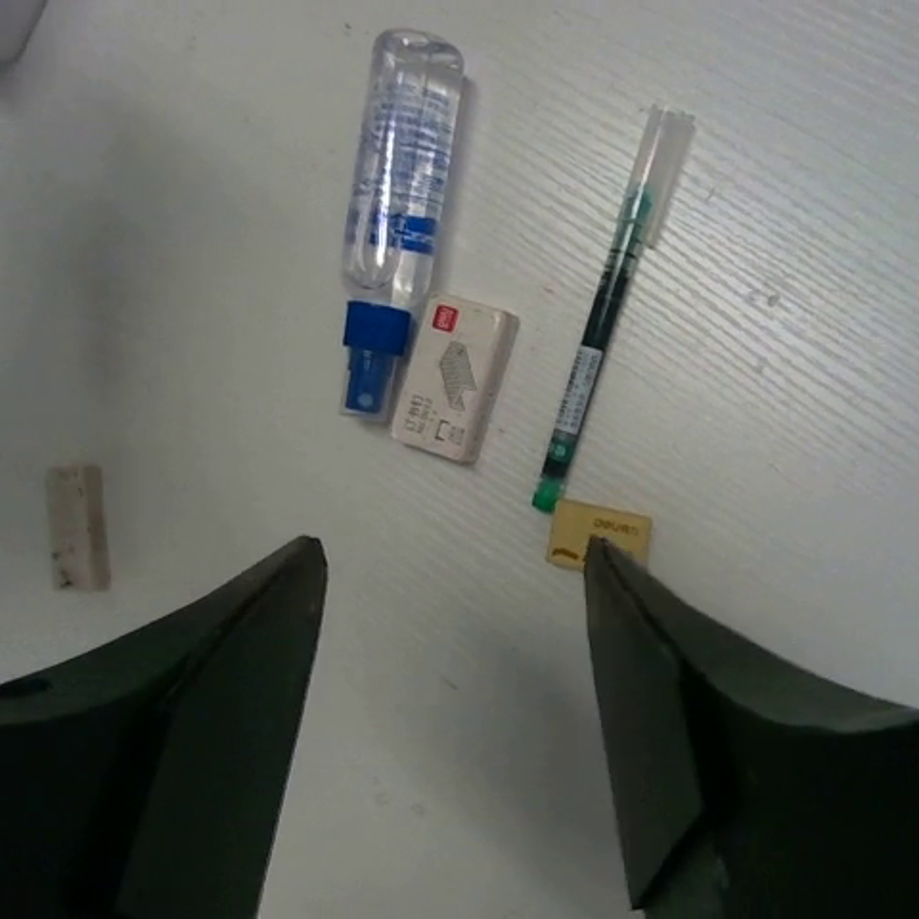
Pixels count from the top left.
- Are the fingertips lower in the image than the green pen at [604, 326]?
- yes
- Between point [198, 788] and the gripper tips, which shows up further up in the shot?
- the gripper tips
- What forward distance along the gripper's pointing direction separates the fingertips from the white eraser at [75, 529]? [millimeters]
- about 96 millimeters
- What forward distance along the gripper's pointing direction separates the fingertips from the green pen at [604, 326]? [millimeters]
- about 118 millimeters
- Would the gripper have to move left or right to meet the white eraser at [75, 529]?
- left
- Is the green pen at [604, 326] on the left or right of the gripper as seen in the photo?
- right
